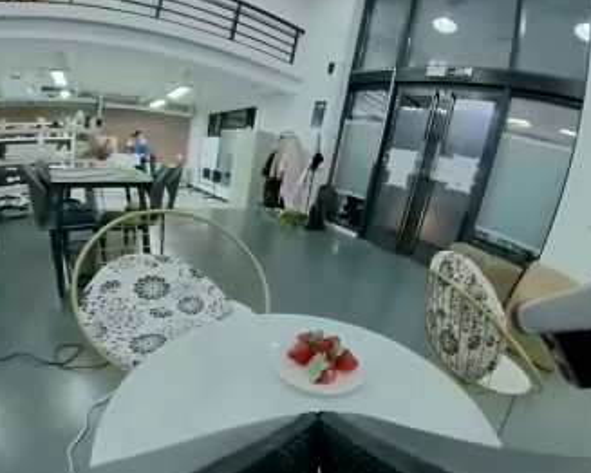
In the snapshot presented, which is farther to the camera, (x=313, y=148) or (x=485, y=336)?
(x=313, y=148)

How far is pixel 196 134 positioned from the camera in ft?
20.452

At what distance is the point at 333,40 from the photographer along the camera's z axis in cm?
420.8

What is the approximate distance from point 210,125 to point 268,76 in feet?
8.408

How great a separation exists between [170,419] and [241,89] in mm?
5771

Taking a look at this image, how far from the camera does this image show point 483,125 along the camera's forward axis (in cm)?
304.2

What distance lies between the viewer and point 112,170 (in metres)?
1.779

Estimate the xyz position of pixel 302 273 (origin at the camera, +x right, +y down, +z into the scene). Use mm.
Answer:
(74, 384, 2817)

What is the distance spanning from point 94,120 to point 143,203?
264.0 centimetres

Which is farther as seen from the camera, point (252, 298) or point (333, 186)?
point (333, 186)

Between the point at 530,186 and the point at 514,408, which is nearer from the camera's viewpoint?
the point at 514,408

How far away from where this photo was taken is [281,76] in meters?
4.691

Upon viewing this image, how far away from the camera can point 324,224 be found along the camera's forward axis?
4.380 meters

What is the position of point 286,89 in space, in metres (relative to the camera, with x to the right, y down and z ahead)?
(-0.182, -2.699, 4.816)

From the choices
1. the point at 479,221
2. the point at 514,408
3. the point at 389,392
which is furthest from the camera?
the point at 479,221

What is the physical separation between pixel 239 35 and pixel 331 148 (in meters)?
2.489

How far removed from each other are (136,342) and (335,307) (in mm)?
1839

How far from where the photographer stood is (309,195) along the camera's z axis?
174.50 inches

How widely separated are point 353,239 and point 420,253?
1108 mm

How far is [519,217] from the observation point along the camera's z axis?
9.057ft

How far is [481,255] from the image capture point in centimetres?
261.3

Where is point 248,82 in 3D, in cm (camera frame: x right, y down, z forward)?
(-83.9, -275.7, 463.8)

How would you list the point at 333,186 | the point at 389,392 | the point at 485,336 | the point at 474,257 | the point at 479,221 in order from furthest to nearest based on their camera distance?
1. the point at 333,186
2. the point at 479,221
3. the point at 474,257
4. the point at 485,336
5. the point at 389,392
